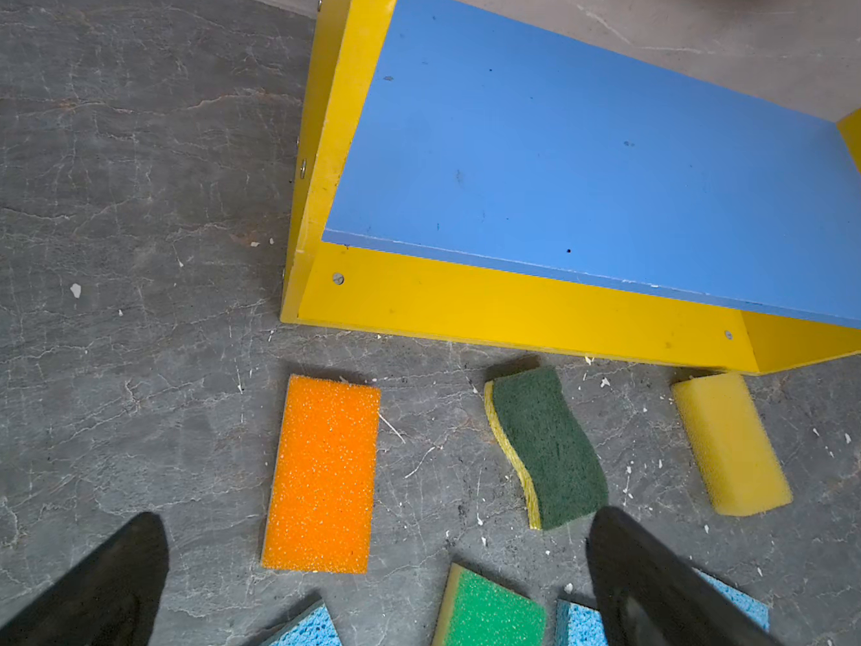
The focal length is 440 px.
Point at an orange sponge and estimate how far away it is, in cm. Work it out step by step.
Pixel: (324, 474)
Endpoints: (275, 470), (374, 484)
Size in pixels = sqrt((374 - 275)^2 + (484 - 470)^2) = 100 px
True size: about 6.8 cm
Distance from the camera = focal length * true size / size in pixels = 440 * 6.8 / 100 = 29.9 cm
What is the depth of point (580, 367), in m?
0.411
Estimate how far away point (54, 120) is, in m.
0.356
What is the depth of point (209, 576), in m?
0.277
